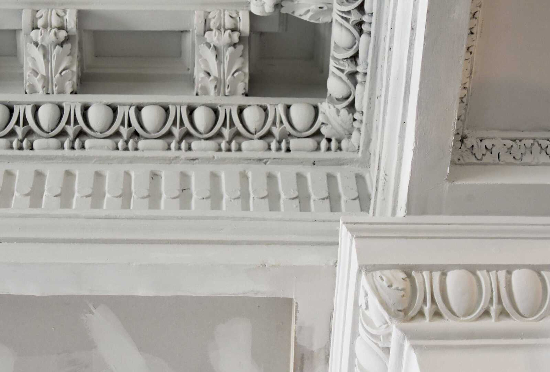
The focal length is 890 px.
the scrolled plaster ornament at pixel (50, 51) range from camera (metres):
1.80
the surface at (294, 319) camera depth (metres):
1.72
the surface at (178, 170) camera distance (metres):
1.79
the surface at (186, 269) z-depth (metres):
1.65
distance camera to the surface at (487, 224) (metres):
1.55
